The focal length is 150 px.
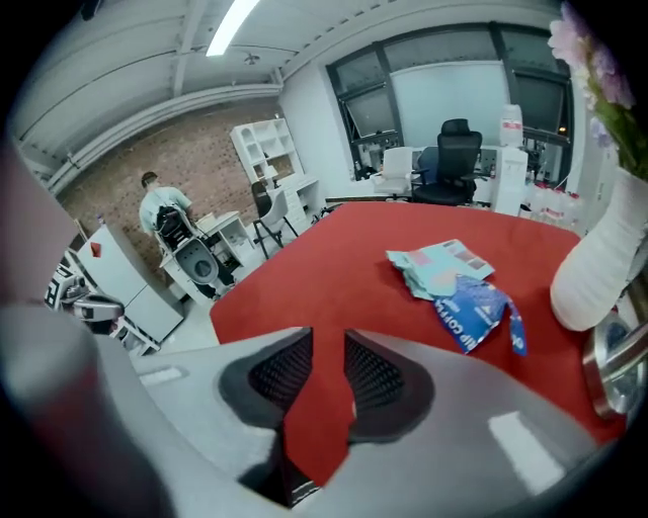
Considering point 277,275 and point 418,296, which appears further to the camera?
point 277,275

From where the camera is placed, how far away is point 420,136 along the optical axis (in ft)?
5.724

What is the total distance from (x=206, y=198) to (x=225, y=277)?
133.1 centimetres

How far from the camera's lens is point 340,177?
2.715m

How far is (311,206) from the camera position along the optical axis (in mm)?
3183

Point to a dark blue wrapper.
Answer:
(477, 309)

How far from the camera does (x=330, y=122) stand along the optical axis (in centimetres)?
211.5

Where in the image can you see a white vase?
(598, 273)

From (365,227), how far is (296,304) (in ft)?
0.891

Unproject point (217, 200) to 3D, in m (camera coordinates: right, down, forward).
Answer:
(-1.726, -0.849, 2.032)

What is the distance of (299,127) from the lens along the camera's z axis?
240.5cm

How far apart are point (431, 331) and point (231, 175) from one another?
2.923 m

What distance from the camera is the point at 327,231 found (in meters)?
0.451

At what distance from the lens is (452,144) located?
3.535ft

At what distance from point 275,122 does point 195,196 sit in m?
1.861

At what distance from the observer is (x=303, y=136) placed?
2485 mm

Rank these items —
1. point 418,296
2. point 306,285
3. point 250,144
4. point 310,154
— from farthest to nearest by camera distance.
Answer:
1. point 310,154
2. point 250,144
3. point 306,285
4. point 418,296

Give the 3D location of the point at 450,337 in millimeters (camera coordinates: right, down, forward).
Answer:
(149, 100, 141)

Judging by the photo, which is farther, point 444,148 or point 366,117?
point 366,117
